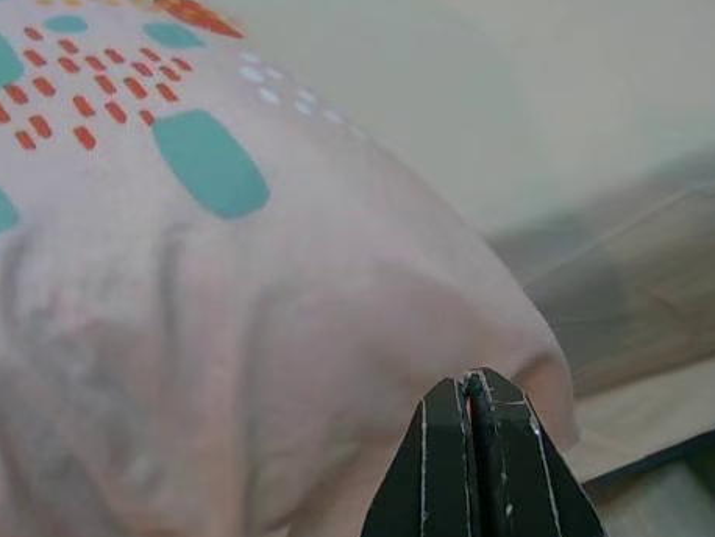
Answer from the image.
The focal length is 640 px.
Give the depth of pixel (531,514) relative to the camera. Answer: 7.1 centimeters.
How far into the scene is pixel (291,164), counting from the camera? Answer: 19.9 centimeters.
Camera distance of pixel (120,412)? Answer: 17.4 centimeters.
